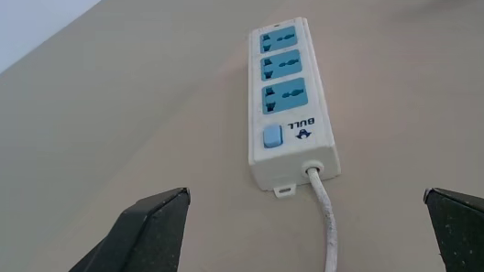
Prompt: how far away is the blue button from the camera in this shot
(Unit: millimetres)
Response: 231 millimeters

Prompt: How far should the jaws open to grab the power strip seen at [291, 131] in millimetres?
Response: 52 millimeters

Prompt: What's the camera depth reading for the power strip seen at [291, 131] in millimetres?
Response: 230 millimeters

